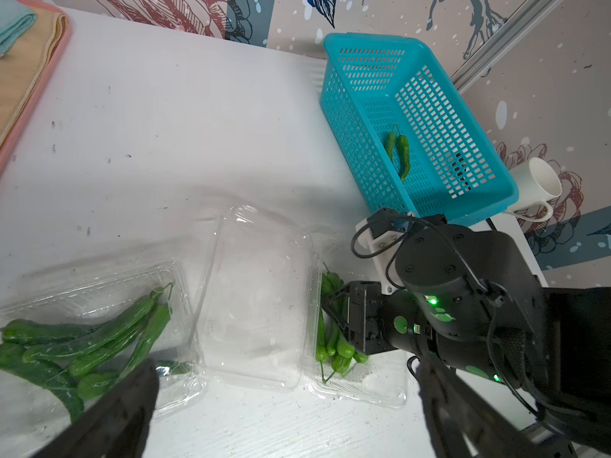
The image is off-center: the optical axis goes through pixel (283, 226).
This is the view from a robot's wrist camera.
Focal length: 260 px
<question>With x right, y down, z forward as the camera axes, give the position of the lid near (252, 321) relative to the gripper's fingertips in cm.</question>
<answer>[-3.9, 6.6, 23.4]</answer>
